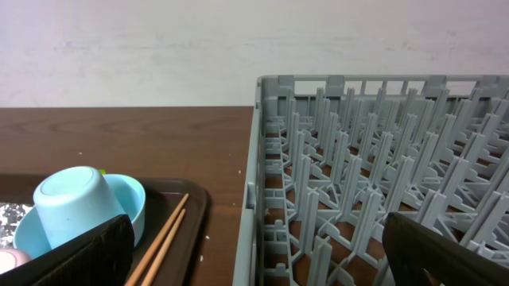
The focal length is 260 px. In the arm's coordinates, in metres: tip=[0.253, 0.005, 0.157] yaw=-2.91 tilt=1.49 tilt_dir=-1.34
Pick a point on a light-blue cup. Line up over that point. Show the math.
Light-blue cup: pixel (82, 198)
Spot straight below the gripper: below the picture
Error right in the picture ≈ -0.158 m
Error up in the picture ≈ 0.112 m
Picture right, in the arm's axes = (cos(yaw), sin(yaw)) = (cos(-2.91), sin(-2.91)) = (-0.973, -0.230)
Picture up, in the arm's axes = (-sin(yaw), cos(yaw)) = (0.230, -0.973)
Move = error right × picture right + error up × picture up = -0.158 × (-0.973, -0.230) + 0.112 × (0.230, -0.973) = (0.179, -0.073) m
Target = tip + move = (0.253, 0.005) + (0.179, -0.073) = (0.432, -0.068) m
Length of the move = √(0.179² + (-0.073)²) = 0.193 m
Lined up before the move (within 0.02 m)? 0.193 ≥ 0.02, so no
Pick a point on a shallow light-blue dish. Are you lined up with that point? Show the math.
Shallow light-blue dish: pixel (30, 241)
Spot straight below the gripper: below the picture
Error right in the picture ≈ -0.222 m
Error up in the picture ≈ 0.104 m
Picture right, in the arm's axes = (cos(yaw), sin(yaw)) = (cos(-2.91), sin(-2.91)) = (-0.973, -0.230)
Picture up, in the arm's axes = (-sin(yaw), cos(yaw)) = (0.230, -0.973)
Move = error right × picture right + error up × picture up = -0.222 × (-0.973, -0.230) + 0.104 × (0.230, -0.973) = (0.240, -0.050) m
Target = tip + move = (0.253, 0.005) + (0.240, -0.050) = (0.493, -0.045) m
Length of the move = √(0.240² + (-0.050)²) = 0.245 m
Lined up (within 0.02 m)? 0.245 ≥ 0.02, so no
